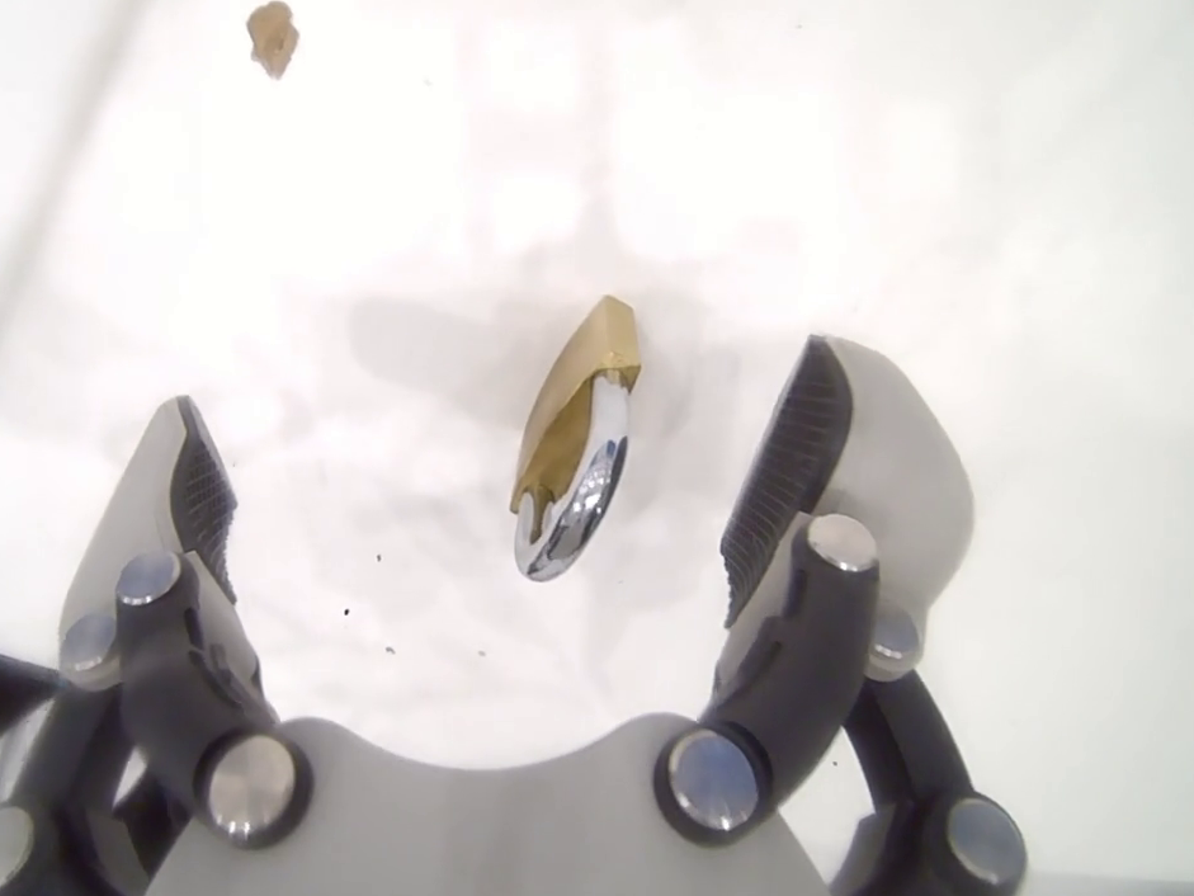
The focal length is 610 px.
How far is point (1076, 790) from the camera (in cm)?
19.4
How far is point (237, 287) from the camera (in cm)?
15.4
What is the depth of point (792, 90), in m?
0.120
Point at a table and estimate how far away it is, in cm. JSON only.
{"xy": [846, 42], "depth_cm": 11.5}
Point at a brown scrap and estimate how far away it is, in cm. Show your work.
Pixel: (274, 37)
Edge pixels: (268, 3), (280, 76)
Size in the image = √((280 - 268)² + (76 - 3)²) = 74 px
Physical size ≈ 1.5 cm
Distance = focal length × physical size / size in the image = 610 × 1.5 / 74 = 12.4 cm
